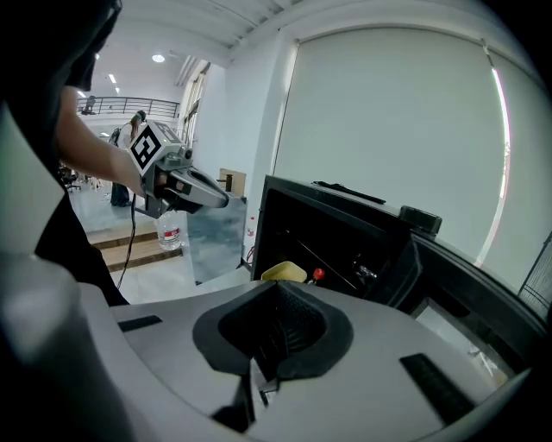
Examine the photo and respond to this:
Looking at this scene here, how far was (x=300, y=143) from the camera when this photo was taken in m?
1.063

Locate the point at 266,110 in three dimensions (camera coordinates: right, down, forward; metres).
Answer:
(-0.097, -0.995, 0.996)

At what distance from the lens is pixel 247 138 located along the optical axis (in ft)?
3.851

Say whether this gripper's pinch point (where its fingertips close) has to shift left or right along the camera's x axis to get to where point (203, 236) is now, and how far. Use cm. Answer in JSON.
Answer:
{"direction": "left", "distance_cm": 60.5}

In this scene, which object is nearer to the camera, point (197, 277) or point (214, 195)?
point (214, 195)

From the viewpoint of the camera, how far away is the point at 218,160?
1.598 metres

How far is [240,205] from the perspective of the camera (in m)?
1.188

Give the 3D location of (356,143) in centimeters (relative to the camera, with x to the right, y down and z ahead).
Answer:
(56.7, -53.0, 76.9)

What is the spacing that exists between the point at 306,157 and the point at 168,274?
1793mm

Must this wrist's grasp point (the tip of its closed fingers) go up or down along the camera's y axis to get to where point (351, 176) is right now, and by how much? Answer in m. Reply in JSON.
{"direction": "up", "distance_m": 0.354}

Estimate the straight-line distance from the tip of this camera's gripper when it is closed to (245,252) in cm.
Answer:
137.0

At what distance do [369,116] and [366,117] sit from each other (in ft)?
0.084

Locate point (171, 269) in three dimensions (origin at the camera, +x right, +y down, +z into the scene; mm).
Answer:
(-1155, 563, 1149)

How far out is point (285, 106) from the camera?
1088 millimetres

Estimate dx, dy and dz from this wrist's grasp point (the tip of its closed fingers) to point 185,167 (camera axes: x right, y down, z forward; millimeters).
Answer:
(-168, -152, 107)

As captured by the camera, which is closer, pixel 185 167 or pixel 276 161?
pixel 185 167

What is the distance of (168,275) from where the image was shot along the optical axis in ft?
3.526

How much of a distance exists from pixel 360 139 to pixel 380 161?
212mm

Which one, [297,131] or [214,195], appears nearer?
[214,195]

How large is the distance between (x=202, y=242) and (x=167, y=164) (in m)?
0.992

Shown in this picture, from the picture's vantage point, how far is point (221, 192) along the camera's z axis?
0.743 feet

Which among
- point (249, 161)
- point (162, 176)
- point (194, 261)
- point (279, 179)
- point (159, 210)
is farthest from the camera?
point (249, 161)

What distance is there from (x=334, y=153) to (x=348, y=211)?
0.919m

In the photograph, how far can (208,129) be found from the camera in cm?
181.4

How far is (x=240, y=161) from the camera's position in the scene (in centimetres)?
128.1

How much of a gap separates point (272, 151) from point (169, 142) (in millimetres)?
1199

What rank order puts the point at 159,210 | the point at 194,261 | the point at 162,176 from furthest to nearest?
the point at 194,261 > the point at 159,210 > the point at 162,176
